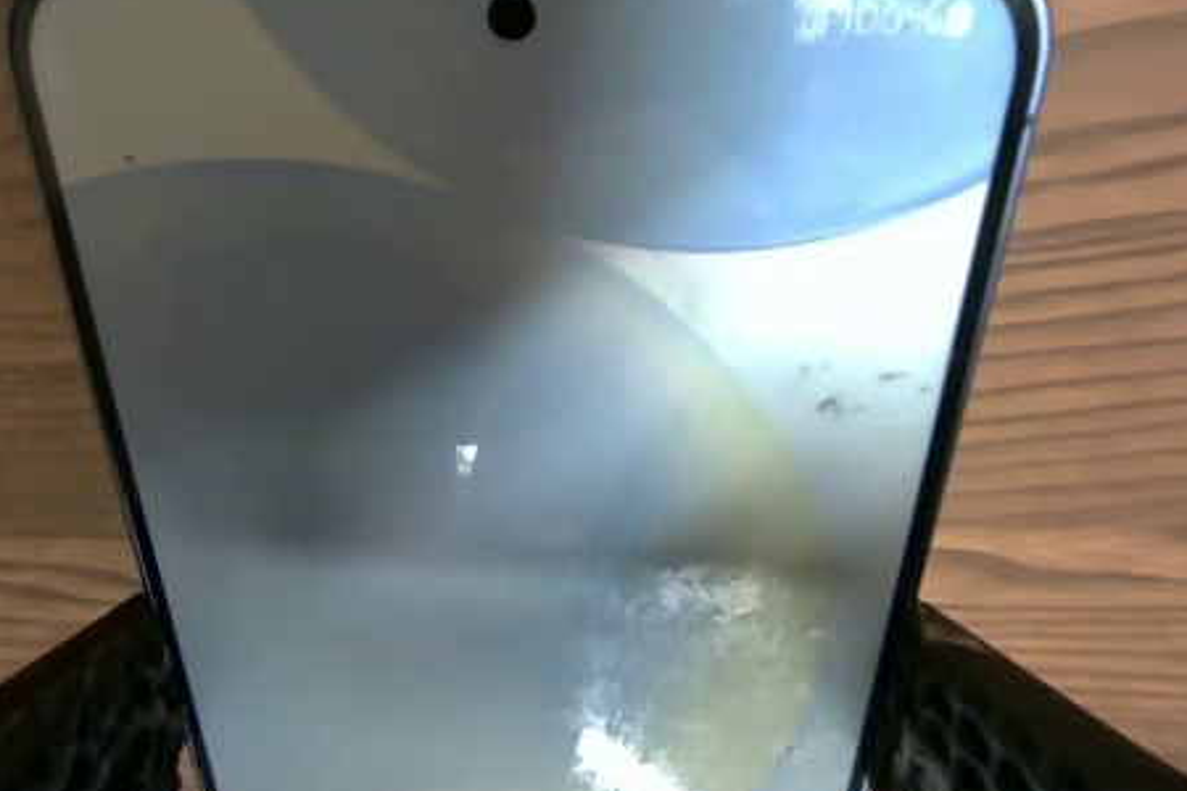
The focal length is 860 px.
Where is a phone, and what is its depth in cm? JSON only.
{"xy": [531, 204], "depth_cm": 6.8}
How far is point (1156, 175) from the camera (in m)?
0.165
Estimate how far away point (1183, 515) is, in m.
0.197
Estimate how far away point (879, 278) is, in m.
0.068
